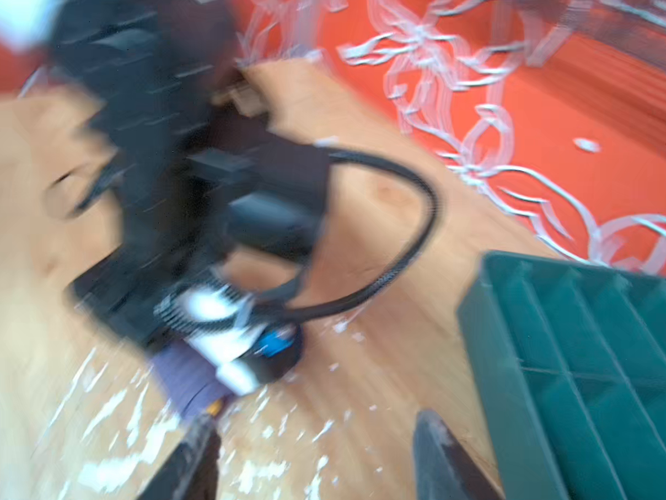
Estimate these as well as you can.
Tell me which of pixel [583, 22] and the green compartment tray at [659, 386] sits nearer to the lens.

green compartment tray at [659, 386]

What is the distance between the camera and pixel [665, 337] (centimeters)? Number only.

41.6

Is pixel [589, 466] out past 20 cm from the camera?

yes

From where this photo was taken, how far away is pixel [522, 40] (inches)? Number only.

20.7

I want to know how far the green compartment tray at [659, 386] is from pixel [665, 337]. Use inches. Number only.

3.0

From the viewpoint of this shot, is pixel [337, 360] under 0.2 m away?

no

